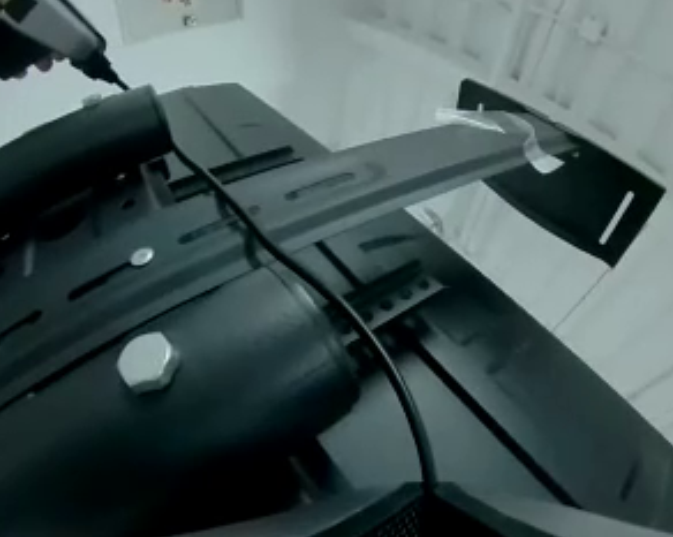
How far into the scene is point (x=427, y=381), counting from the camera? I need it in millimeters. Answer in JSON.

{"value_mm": 211}

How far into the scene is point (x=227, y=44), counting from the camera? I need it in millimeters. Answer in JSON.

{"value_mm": 1661}

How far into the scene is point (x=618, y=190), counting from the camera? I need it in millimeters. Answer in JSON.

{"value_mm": 254}

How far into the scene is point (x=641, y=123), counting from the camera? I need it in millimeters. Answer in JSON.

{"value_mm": 905}

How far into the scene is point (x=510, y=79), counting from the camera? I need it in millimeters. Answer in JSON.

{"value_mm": 1311}

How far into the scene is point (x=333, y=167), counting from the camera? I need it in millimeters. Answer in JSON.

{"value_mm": 218}

